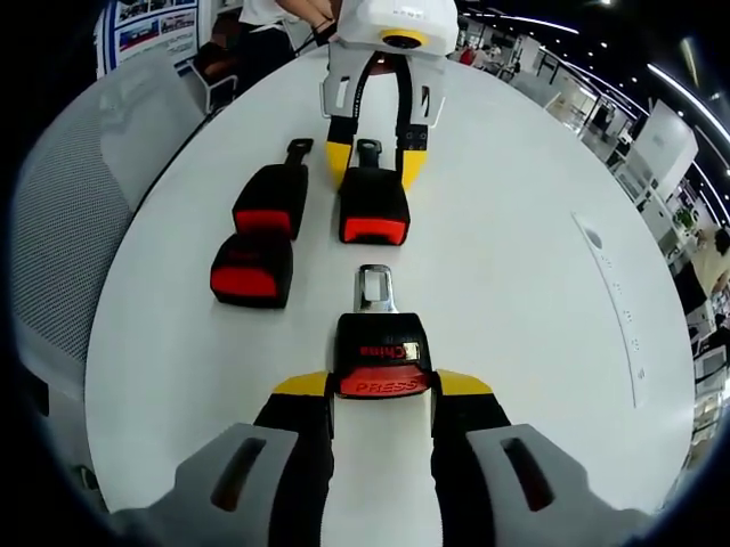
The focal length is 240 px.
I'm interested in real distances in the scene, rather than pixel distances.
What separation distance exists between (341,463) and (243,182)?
0.252m

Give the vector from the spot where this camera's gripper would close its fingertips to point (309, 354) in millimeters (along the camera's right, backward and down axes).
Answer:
(-42, -10, -12)

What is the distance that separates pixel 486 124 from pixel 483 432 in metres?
0.514

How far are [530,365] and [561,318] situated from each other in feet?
0.220

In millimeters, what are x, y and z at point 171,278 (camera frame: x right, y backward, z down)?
(-163, -145, 6)

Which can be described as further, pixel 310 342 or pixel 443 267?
pixel 443 267

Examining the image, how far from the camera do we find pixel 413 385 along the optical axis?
11.1 cm

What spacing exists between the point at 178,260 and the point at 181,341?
0.238 ft

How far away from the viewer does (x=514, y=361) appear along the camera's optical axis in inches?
5.80

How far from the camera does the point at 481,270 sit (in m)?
0.187

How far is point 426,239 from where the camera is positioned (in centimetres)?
19.6

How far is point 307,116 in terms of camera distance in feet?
0.999

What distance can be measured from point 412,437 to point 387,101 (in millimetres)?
485

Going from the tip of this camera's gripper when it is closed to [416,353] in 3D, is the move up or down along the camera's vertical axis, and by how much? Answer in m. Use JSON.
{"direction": "up", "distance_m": 0.020}

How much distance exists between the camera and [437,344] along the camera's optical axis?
14.9 centimetres

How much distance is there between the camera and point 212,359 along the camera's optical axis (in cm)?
12.2

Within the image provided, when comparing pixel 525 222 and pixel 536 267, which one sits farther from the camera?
pixel 525 222

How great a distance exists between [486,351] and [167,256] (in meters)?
0.268

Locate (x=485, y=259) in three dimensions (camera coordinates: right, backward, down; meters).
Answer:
(0.097, -0.194, -0.011)

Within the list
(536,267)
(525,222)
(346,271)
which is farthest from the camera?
(525,222)

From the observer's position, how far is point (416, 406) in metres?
0.127

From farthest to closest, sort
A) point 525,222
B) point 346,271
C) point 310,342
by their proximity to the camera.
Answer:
point 525,222 → point 346,271 → point 310,342

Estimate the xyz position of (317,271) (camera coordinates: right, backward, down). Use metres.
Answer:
(-0.039, -0.167, 0.000)

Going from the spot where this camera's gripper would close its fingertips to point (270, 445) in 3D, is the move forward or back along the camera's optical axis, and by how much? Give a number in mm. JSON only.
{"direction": "back", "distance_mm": 74}

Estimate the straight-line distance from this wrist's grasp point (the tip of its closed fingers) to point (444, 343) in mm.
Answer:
51

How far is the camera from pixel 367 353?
0.379 ft

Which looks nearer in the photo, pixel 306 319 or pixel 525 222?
pixel 306 319
